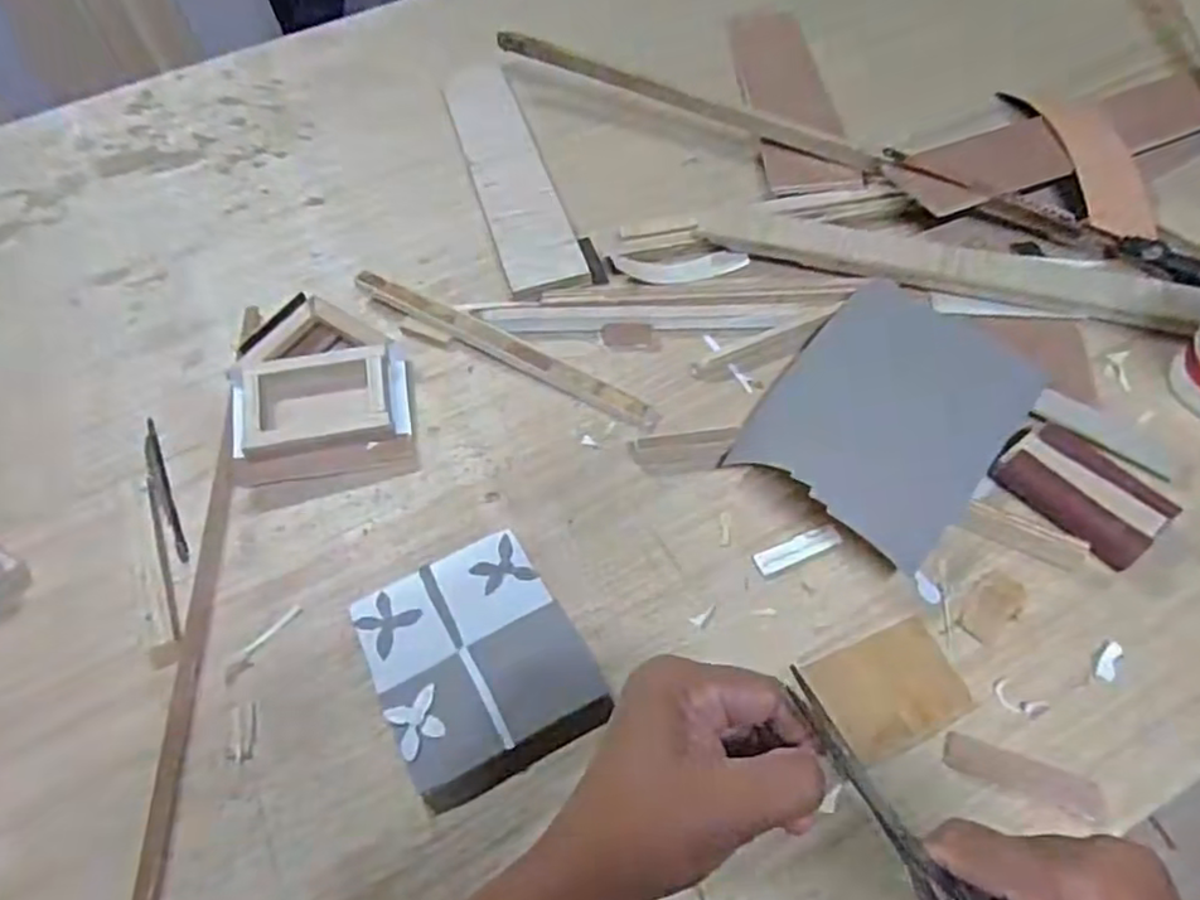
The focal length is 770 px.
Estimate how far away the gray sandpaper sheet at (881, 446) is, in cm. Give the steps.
Edges: (964, 320), (833, 519)
Real size ≈ 18.4 cm
Apparent size = √((964 − 833)² + (519 − 320)²) = 238 px
Depth = focal length × real size ÷ apparent size = 770 × 18.4 ÷ 238 = 59.5 cm
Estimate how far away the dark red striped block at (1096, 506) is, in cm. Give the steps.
Edges: (1010, 438), (1152, 543)
Real size ≈ 12.3 cm
Apparent size = √((1152 − 1010)² + (543 − 438)²) = 177 px
Depth = focal length × real size ÷ apparent size = 770 × 12.3 ÷ 177 = 53.5 cm
